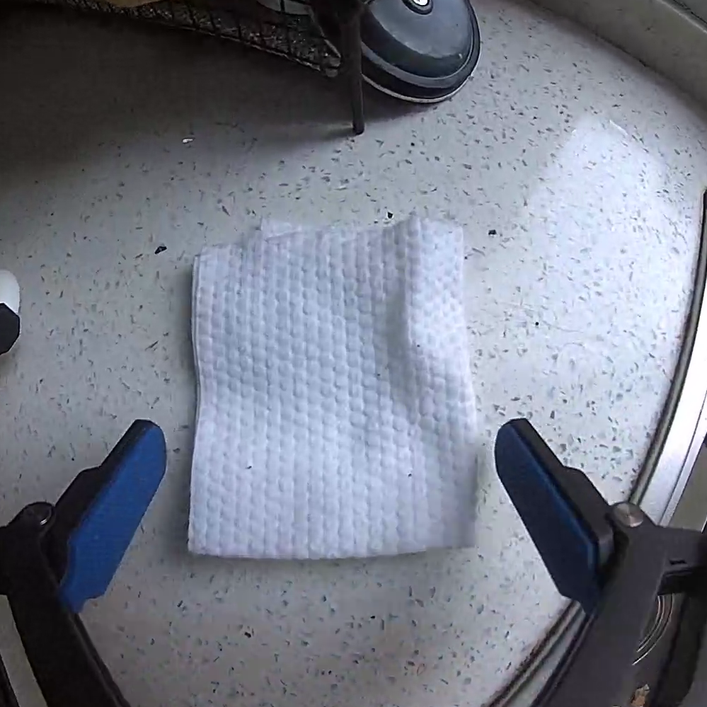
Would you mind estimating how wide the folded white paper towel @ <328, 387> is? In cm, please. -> 7.9 cm
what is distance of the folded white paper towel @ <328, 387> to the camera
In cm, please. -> 11.9 cm
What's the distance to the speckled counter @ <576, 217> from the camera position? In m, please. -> 0.139 m
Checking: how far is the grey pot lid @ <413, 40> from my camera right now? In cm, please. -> 13.3 cm
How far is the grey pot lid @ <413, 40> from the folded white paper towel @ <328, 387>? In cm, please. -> 12.1 cm
